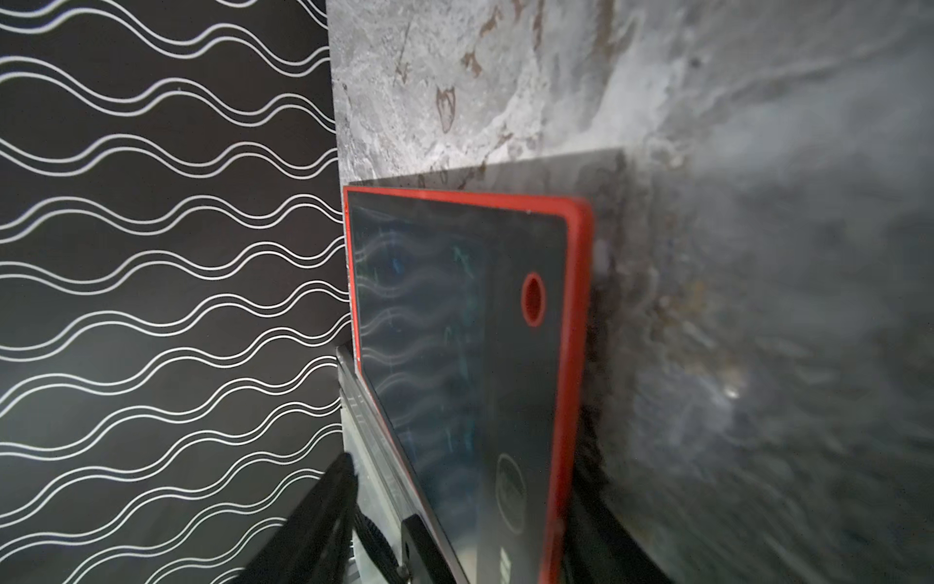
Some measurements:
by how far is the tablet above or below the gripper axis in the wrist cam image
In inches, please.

2 up

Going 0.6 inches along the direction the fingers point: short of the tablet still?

Yep

